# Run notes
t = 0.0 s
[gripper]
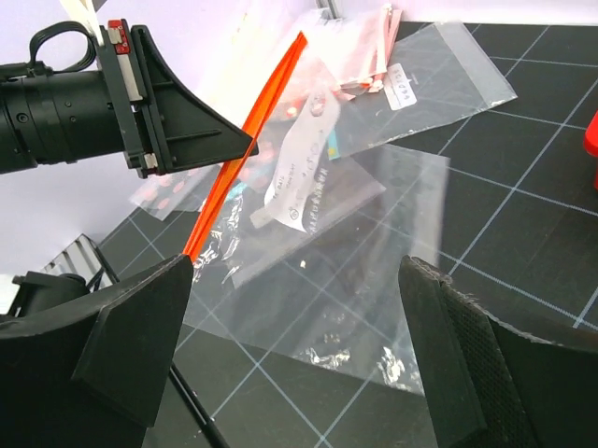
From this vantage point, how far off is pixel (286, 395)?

36.4 centimeters, roughly.

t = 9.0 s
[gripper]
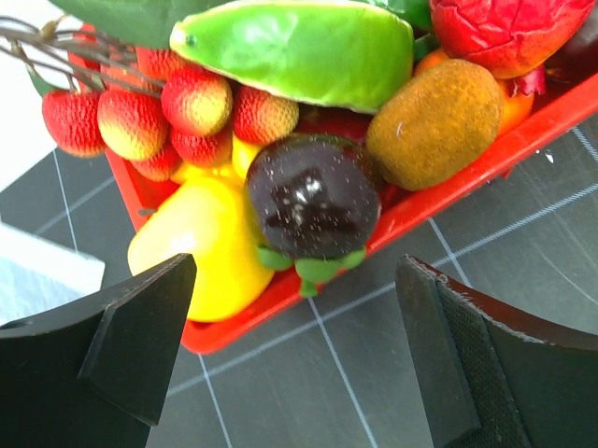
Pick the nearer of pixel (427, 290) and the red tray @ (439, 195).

Going with pixel (427, 290).

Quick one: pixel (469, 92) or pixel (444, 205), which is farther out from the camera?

Pixel (444, 205) sits farther back.

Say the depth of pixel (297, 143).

Its depth is about 15.5 centimeters.

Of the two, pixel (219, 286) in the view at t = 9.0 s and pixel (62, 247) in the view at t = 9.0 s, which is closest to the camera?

Closer: pixel (219, 286) in the view at t = 9.0 s

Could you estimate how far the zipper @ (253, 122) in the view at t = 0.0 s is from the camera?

The depth is 30.1 centimeters.

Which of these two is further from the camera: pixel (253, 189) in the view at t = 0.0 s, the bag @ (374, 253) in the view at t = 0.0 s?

That would be pixel (253, 189) in the view at t = 0.0 s.

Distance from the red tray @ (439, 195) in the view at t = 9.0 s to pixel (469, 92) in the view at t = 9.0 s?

Straight line: 4.9 centimeters.

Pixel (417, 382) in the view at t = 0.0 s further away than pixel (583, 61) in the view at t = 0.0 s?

No.

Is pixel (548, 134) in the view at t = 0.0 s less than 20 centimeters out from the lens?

No.

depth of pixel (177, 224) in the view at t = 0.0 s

60.0 centimeters, roughly.

